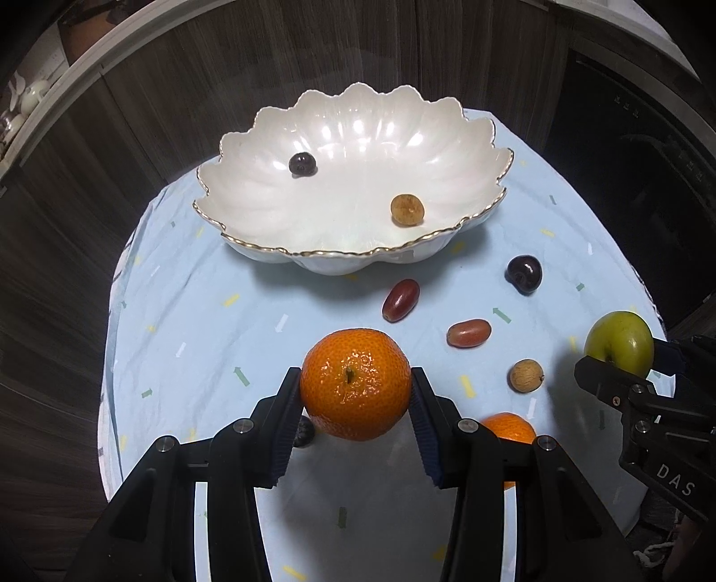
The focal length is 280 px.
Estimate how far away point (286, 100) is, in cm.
41.3
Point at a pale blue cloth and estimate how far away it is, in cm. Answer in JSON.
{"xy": [202, 320], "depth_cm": 20.8}
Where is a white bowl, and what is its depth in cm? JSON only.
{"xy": [376, 146], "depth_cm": 29.1}
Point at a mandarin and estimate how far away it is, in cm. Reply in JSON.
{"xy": [356, 383], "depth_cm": 9.5}
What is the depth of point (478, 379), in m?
0.164
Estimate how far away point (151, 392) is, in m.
0.180
